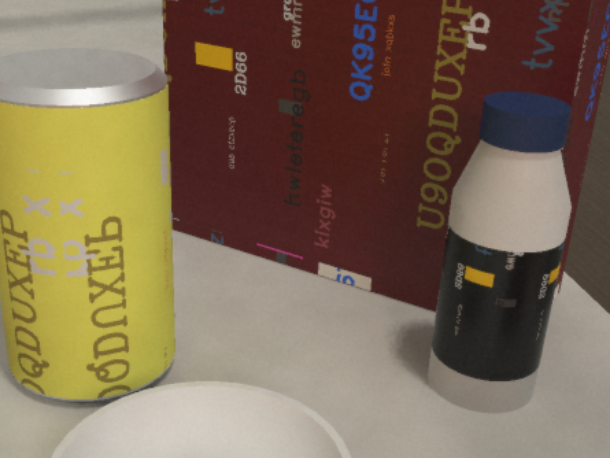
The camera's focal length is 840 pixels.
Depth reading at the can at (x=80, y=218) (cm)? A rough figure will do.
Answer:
28
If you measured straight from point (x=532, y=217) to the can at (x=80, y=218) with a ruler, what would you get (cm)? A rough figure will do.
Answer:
15
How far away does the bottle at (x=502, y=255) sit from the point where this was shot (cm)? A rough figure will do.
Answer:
30
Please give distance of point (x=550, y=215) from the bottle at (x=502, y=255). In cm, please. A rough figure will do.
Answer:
2
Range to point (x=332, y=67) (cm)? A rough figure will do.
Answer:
38
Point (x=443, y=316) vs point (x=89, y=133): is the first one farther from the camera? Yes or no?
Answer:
yes
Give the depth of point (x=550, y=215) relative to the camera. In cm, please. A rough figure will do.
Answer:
29
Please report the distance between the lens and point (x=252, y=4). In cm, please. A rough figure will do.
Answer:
39
